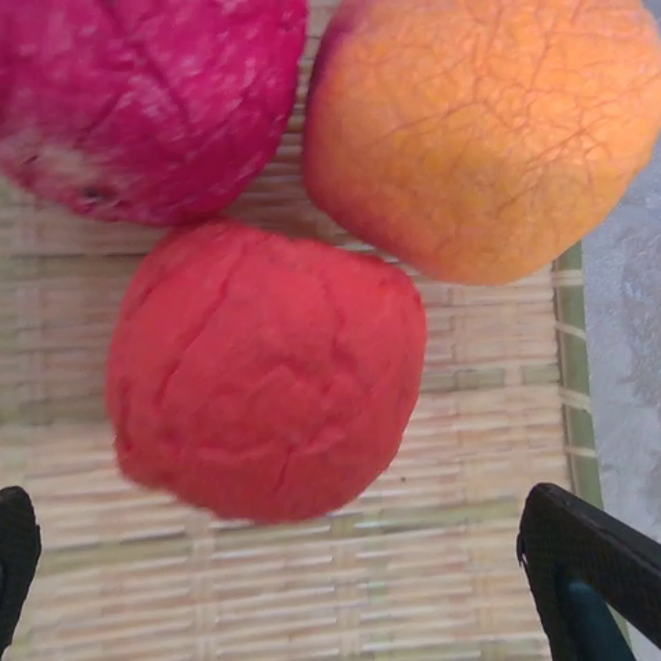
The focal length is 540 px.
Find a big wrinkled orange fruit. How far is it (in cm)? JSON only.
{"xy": [479, 130], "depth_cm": 8.0}
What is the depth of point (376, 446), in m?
0.085
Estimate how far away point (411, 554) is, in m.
0.136
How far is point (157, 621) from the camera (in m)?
0.126
